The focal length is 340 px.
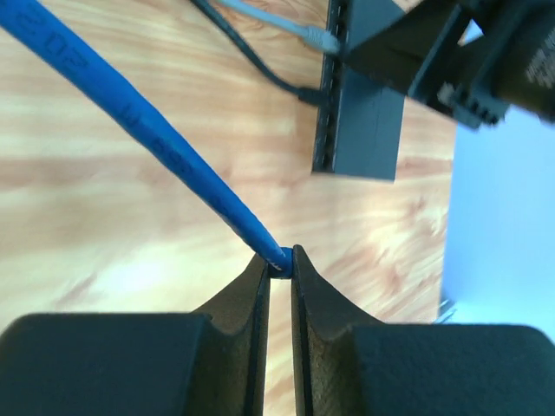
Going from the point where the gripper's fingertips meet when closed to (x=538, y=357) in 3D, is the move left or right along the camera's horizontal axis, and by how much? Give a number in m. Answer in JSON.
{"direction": "right", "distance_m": 0.025}

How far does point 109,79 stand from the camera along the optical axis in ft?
0.197

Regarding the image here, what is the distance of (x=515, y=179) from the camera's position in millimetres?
505

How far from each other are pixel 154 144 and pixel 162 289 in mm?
160

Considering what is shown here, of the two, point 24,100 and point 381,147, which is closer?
point 24,100

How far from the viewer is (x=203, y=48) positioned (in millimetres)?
205

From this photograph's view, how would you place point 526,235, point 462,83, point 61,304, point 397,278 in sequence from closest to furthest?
1. point 61,304
2. point 462,83
3. point 397,278
4. point 526,235

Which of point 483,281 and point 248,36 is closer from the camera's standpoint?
point 248,36

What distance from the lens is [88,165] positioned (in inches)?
6.70

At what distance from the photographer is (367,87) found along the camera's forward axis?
0.286 meters

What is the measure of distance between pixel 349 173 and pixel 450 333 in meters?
0.260

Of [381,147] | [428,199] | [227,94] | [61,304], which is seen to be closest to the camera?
[61,304]

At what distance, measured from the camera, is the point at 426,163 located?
446 millimetres

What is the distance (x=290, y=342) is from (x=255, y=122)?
0.192 meters

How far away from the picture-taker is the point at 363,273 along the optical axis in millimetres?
373

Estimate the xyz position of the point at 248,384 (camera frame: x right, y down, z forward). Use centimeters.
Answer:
(-0.7, 3.3, 6.3)

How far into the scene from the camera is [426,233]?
47.8 centimetres

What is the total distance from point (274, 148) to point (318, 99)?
0.054 meters

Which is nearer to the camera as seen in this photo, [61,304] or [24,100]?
[24,100]

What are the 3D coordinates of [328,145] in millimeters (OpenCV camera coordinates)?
(37, -54, 278)

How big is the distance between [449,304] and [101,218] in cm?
60.4

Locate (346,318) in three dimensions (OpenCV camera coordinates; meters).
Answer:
(0.014, 0.024, 0.076)

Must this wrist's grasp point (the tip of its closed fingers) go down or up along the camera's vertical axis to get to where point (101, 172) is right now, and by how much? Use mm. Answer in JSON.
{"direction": "up", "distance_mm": 40}

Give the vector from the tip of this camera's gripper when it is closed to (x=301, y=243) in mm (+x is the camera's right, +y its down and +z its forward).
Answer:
(17, 9, 144)

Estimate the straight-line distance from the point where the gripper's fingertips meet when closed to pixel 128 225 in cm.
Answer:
9.5

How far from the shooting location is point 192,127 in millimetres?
207

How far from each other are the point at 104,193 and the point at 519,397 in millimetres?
189
